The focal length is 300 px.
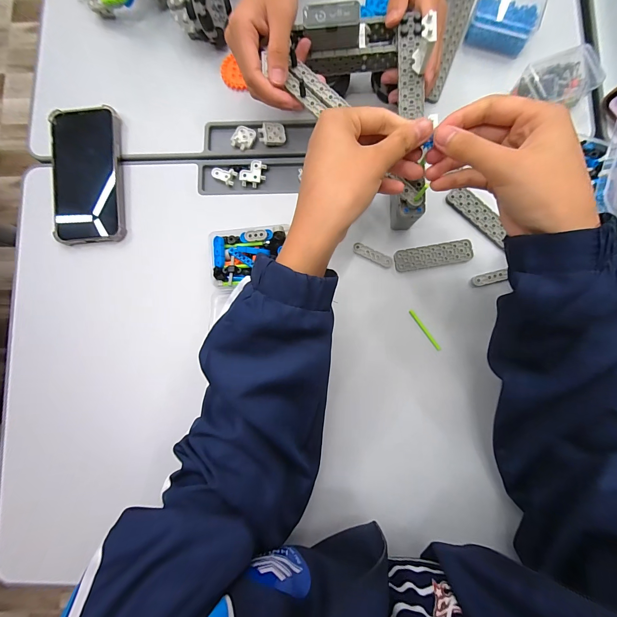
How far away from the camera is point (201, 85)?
0.378 meters

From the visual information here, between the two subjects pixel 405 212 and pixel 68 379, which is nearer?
pixel 405 212

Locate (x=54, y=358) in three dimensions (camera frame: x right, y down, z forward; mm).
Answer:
(-345, 68, 407)

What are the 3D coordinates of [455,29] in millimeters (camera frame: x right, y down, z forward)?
(182, -345, 370)

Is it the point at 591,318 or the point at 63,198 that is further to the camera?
the point at 63,198

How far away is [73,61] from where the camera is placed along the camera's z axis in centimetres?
38.6

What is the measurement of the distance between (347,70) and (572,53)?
264 mm

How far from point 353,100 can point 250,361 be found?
34.6 cm

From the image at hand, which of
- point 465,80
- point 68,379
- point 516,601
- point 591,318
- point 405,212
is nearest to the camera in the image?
point 516,601

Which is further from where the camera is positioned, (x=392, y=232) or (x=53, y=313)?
(x=53, y=313)

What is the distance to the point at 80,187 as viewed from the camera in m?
0.363

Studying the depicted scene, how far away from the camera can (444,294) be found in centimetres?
34.7

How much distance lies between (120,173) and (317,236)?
1.013 feet

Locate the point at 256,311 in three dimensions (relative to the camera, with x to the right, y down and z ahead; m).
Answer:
(-0.038, 0.002, 0.221)

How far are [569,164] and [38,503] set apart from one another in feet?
2.156

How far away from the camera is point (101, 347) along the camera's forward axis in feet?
1.559

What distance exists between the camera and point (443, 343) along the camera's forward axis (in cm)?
34.4

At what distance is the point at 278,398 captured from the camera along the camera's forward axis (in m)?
0.243

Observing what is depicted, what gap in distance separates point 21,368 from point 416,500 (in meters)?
0.485

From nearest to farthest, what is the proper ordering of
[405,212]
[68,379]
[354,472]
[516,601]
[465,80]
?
1. [516,601]
2. [405,212]
3. [354,472]
4. [465,80]
5. [68,379]

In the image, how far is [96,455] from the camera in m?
0.469

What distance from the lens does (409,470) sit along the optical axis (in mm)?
332

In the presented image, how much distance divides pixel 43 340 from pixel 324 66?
1.552 ft
